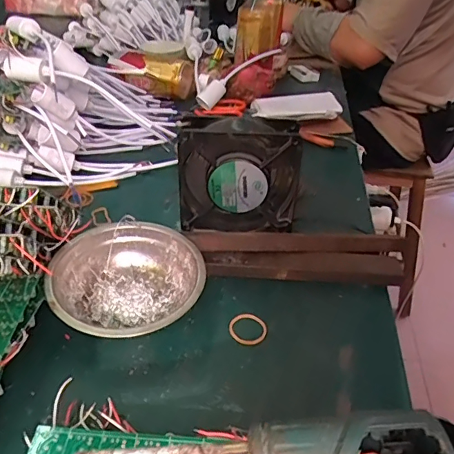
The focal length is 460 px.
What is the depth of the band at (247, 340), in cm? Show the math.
Edge pixels: (228, 329), (267, 329)
Actual size ~ 3.3 cm
Size in the image = 267 - 228 = 39 px
Distance from the camera = focal length * actual size / size in the image = 460 * 3.3 / 39 = 38.9 cm
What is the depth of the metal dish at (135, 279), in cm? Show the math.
Edge pixels: (45, 278), (206, 278)
Actual size ~ 13.9 cm
Size in the image = 206 - 45 = 161 px
Distance from the camera = focal length * actual size / size in the image = 460 * 13.9 / 161 = 39.7 cm
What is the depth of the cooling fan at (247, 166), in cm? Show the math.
Edge pixels: (178, 170), (300, 170)
Actual size ~ 12.8 cm
Size in the image = 300 - 178 = 122 px
Distance from the camera = focal length * actual size / size in the image = 460 * 12.8 / 122 = 48.3 cm
